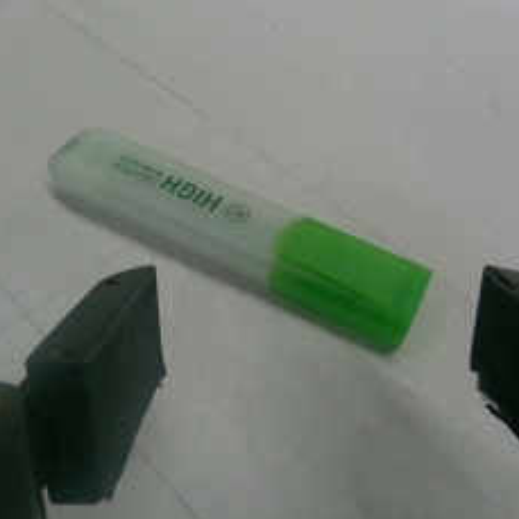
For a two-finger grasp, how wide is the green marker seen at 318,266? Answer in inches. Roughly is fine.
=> 1 in
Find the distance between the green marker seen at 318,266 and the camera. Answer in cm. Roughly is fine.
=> 13 cm
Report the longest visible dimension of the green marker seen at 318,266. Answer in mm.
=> 119 mm
